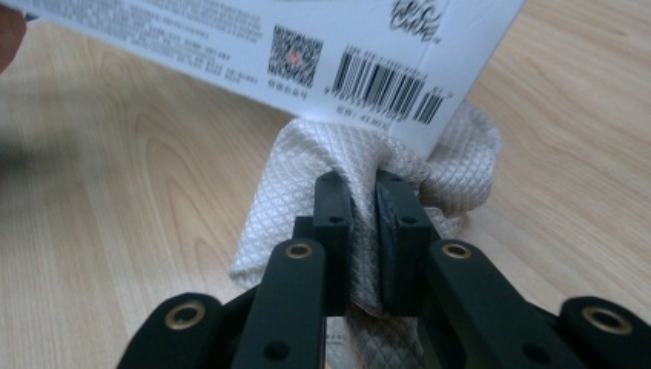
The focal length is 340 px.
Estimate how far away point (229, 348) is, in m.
0.061
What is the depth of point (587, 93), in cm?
18.9
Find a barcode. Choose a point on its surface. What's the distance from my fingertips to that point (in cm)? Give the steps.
Where the fingertips would meet: at (351, 203), depth: about 11.2 cm
Barcode: at (378, 83), depth: about 12.2 cm
Forward = object depth - fingertip depth = 12.2 - 11.2 = 1.0 cm
Right of the fingertips: about 1.1 cm
Down from the fingertips: about -4.3 cm
Distance = sqrt(forward^2 + right^2 + down^2) = sqrt(1.0^2 + 1.1^2 + (-4.3)^2) = 4.5 cm
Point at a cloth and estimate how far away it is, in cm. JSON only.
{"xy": [372, 339], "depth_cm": 8.4}
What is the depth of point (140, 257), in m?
0.173
